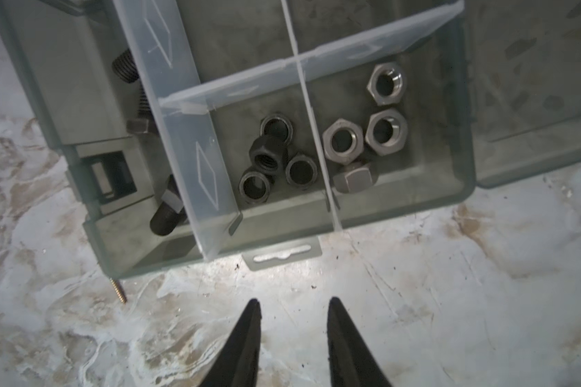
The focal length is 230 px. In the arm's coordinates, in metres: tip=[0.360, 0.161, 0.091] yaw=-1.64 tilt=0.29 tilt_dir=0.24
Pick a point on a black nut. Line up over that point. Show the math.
Black nut: pixel (268, 152)
Going straight down, the gripper lands at: (298, 262)
Gap right in the picture ≈ -0.017 m
Gap up in the picture ≈ 0.056 m
Picture right, in the arm's axes = (cos(yaw), sin(yaw)) = (cos(-1.64), sin(-1.64)) = (-0.069, -0.998)
Picture up, in the arm's axes = (-sin(yaw), cos(yaw)) = (0.998, -0.069)
Move = gap right * picture right + gap up * picture up = -0.017 * (-0.069, -0.998) + 0.056 * (0.998, -0.069) = (0.057, 0.013) m
New position = tip + move = (0.360, 0.161) + (0.057, 0.013) = (0.417, 0.174) m
Distance to move = sqrt(0.057^2 + 0.013^2) = 0.058 m
Already lined up (within 0.02 m)? 0.058 >= 0.02, so no
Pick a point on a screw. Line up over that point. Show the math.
Screw: pixel (119, 288)
Going straight down, the gripper lands at: (298, 262)
Gap right in the picture ≈ -0.148 m
Gap up in the picture ≈ -0.050 m
Picture right, in the arm's axes = (cos(yaw), sin(yaw)) = (cos(-1.64), sin(-1.64)) = (-0.069, -0.998)
Picture up, in the arm's axes = (-sin(yaw), cos(yaw)) = (0.998, -0.069)
Move = gap right * picture right + gap up * picture up = -0.148 * (-0.069, -0.998) + (-0.050) * (0.998, -0.069) = (-0.040, 0.151) m
New position = tip + move = (0.360, 0.161) + (-0.040, 0.151) = (0.320, 0.312) m
Distance to move = sqrt((-0.040)^2 + 0.151^2) = 0.156 m
Already lined up (within 0.02 m)? 0.156 >= 0.02, so no
